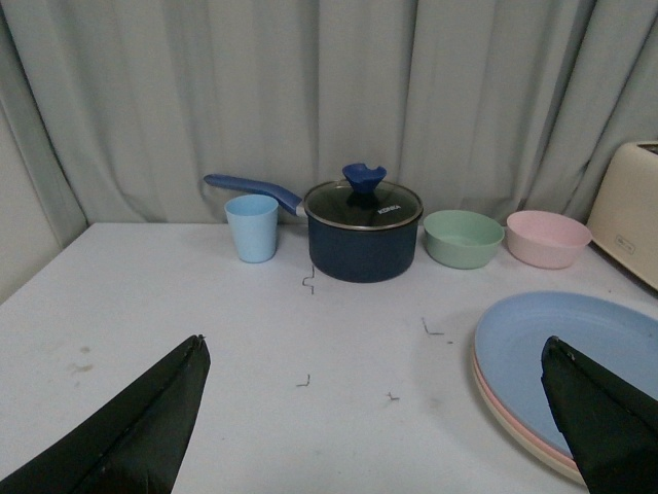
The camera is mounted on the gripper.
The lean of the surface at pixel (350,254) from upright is 5 deg.
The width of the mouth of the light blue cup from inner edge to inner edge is 6.7 cm.
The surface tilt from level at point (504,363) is 16 deg.
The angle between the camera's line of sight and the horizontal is 30 deg.
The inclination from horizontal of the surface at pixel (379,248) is 84 deg.
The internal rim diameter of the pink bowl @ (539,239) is 10.4 cm.
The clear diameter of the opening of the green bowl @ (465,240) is 10.4 cm.
